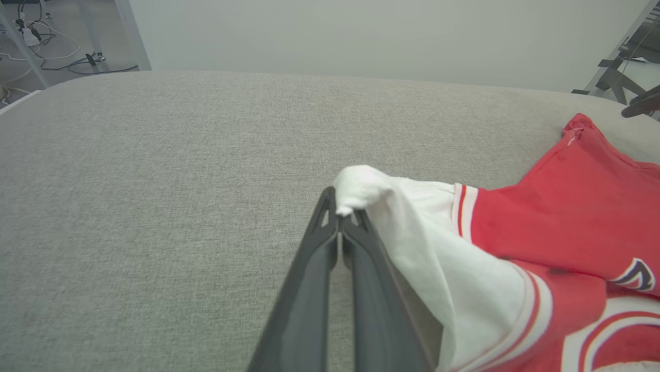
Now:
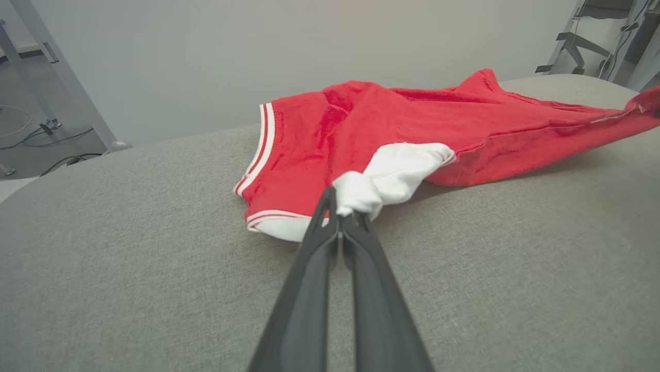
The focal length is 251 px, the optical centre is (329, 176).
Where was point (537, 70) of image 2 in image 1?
[573, 91]
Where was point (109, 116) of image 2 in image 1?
[152, 48]
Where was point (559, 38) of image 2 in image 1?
[601, 64]
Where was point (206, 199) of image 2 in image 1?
[221, 113]
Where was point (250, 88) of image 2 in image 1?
[285, 49]
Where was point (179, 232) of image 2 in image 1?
[191, 131]
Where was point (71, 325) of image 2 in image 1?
[83, 176]
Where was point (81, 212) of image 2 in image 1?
[111, 103]
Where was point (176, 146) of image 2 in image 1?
[206, 74]
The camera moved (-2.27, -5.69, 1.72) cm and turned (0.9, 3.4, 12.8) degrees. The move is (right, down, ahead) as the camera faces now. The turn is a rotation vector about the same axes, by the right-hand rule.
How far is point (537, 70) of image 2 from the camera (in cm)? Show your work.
Match in image 1: (573, 91)
Lens distortion: too large to triangulate
Estimated depth ~ 73.7 cm
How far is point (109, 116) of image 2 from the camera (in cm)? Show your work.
Match in image 1: (152, 48)
Lens distortion: too large to triangulate
Estimated depth ~ 51.8 cm
